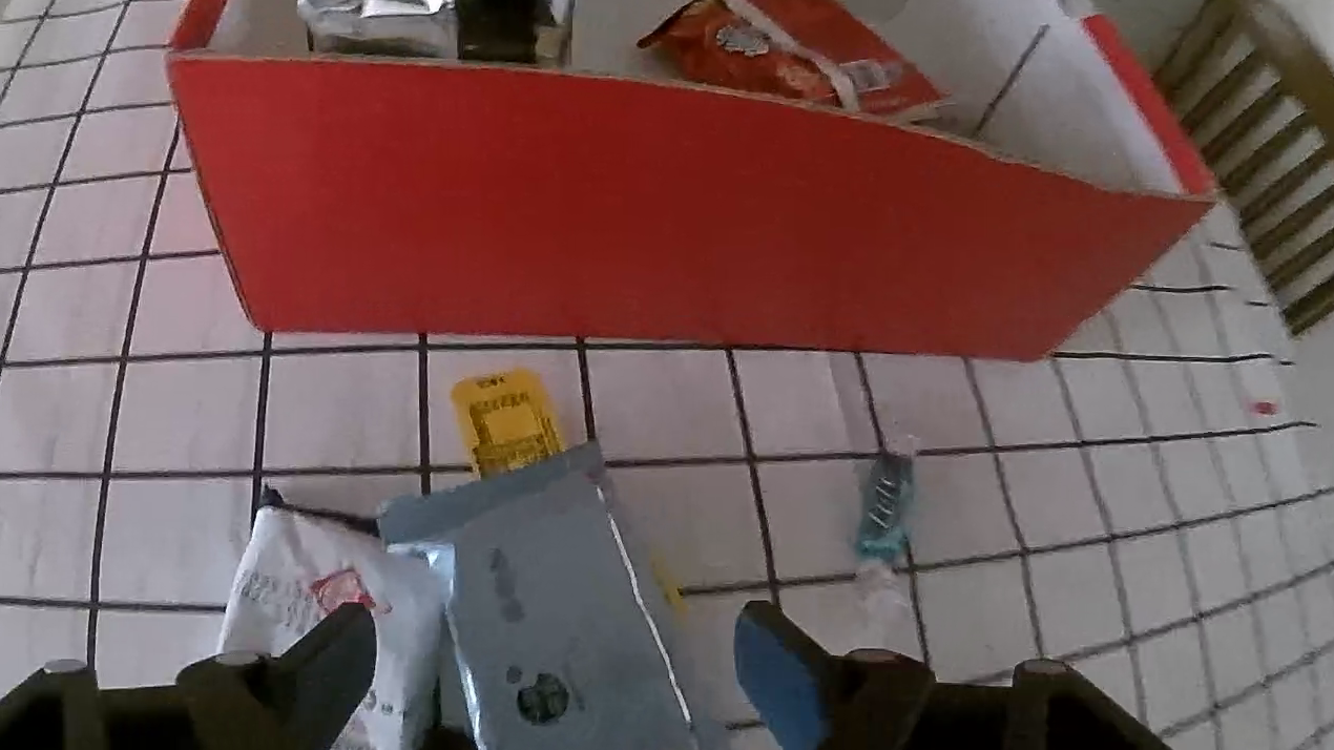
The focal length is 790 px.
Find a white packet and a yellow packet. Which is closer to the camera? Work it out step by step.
White packet: at (404, 661), depth ≈ 17.2 cm
Yellow packet: at (507, 421), depth ≈ 20.9 cm
Depths: 17.2 < 20.9
Closer: white packet
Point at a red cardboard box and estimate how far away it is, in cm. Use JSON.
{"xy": [670, 213], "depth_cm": 17.4}
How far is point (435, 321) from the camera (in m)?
0.22
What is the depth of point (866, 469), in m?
0.23
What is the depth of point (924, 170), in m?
0.15
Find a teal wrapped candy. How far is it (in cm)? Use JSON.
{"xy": [886, 506], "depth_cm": 21.7}
